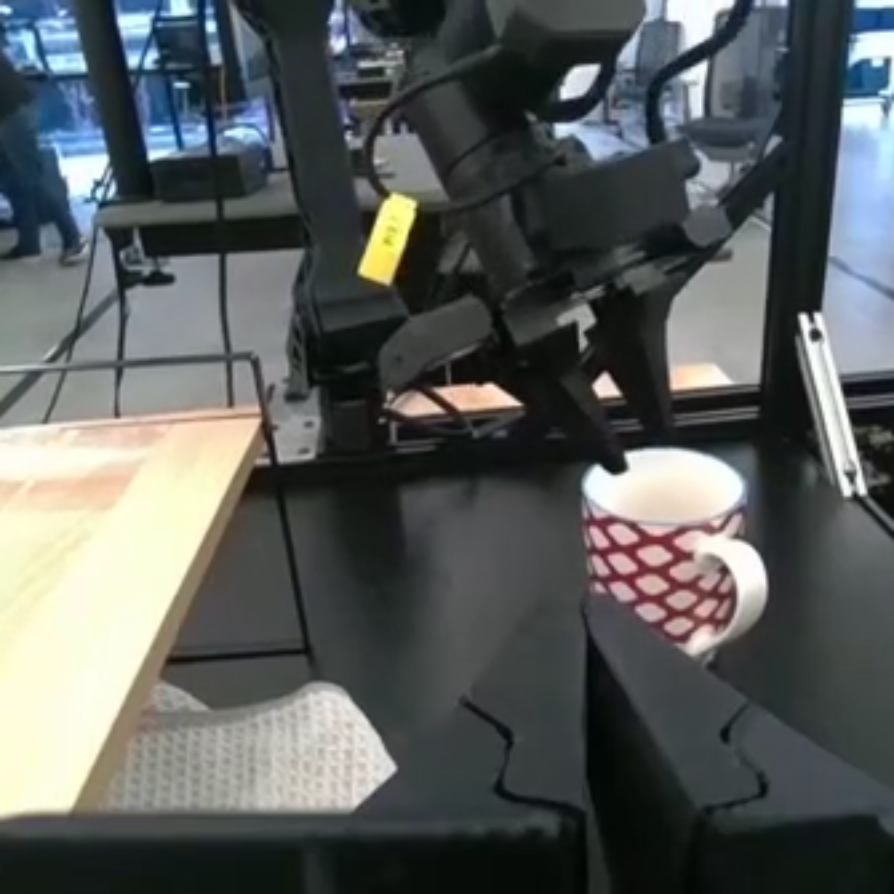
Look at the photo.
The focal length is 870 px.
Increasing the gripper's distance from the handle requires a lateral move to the left.
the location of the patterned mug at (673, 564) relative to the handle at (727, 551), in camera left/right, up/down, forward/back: 0.9 in to the left, 0.3 in down and 0.5 in forward
